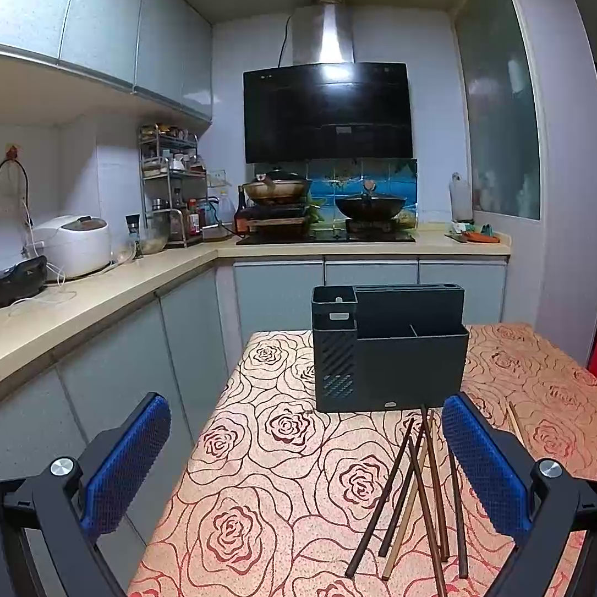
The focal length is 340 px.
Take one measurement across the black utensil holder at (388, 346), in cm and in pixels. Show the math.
True span ≈ 17.2 cm
Edges: (389, 285), (391, 409)
Apparent span = √((391 - 389)² + (409 - 285)²) = 124 px
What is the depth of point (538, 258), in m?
0.942
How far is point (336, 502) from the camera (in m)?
0.304
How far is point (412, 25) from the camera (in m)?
1.336
